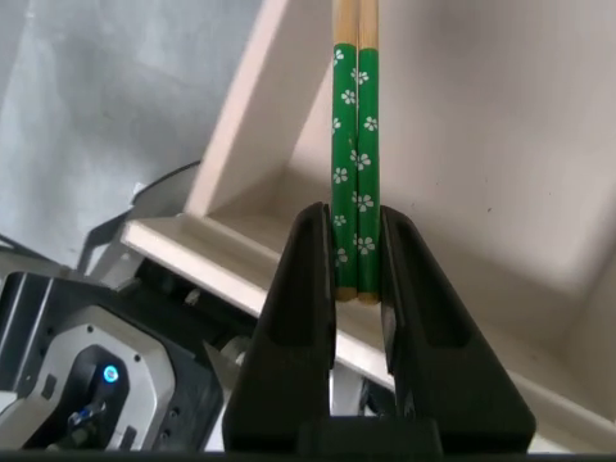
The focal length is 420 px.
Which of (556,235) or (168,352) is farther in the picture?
(556,235)

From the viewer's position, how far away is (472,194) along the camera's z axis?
0.43 metres

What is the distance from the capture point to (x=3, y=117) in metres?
1.16

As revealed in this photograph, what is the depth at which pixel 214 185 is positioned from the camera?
375mm

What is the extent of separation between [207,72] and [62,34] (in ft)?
1.39

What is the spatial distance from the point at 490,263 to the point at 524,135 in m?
0.14

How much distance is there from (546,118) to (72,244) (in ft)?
3.85

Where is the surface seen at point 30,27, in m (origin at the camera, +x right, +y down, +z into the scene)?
(-0.707, -0.518, 1.073)

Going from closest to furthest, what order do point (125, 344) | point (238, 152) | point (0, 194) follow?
point (125, 344) → point (238, 152) → point (0, 194)

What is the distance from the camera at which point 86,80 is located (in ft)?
3.43

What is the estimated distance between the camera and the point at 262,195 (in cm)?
45.1

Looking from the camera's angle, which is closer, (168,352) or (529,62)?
(168,352)

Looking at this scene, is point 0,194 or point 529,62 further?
point 0,194

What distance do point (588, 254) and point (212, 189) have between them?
368 mm

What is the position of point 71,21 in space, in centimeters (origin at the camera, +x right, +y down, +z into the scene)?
(-58.2, -51.6, 103.4)

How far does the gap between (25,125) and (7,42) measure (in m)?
0.20

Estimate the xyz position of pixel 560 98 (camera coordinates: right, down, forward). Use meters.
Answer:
(0.251, -0.132, 0.406)

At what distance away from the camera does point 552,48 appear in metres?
0.40

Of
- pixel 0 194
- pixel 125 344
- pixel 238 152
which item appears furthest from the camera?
pixel 0 194

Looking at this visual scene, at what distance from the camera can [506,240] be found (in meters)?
0.43

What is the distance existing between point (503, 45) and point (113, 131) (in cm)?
92.3

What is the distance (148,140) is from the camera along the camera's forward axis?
1.01 meters

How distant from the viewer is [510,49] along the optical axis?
1.369 feet
